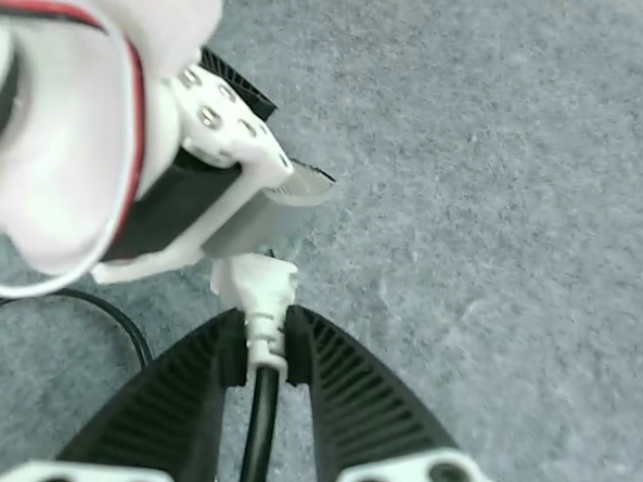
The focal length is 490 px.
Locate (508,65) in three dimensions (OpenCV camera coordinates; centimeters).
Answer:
(13.4, -12.6, 35.4)

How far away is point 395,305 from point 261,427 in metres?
0.162

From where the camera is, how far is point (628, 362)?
261 mm

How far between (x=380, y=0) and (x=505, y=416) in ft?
0.990

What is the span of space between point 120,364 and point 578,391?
8.77 inches

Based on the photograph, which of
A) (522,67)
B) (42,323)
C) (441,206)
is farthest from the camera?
(522,67)

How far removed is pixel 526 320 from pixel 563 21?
0.252m

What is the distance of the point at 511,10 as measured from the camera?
1.247ft

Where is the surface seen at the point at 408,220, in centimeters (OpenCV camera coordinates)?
(5.0, -1.2, 28.6)

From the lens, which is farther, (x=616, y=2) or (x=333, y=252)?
(x=616, y=2)

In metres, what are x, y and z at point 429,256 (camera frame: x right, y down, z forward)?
(0.061, 0.009, 0.278)

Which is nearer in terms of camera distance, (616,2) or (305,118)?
(305,118)

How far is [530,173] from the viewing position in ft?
1.027

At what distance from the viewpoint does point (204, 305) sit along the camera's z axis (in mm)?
247

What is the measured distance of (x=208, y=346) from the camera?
0.363 ft

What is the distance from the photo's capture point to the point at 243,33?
1.112 ft

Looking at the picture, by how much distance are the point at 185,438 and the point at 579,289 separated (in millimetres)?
257

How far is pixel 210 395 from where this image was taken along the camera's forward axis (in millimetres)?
98

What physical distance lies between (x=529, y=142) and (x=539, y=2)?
0.462 ft

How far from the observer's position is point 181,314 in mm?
244

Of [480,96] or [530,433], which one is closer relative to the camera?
[530,433]

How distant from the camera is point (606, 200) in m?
0.312

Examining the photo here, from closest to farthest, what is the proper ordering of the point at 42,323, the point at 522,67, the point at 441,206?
the point at 42,323 < the point at 441,206 < the point at 522,67
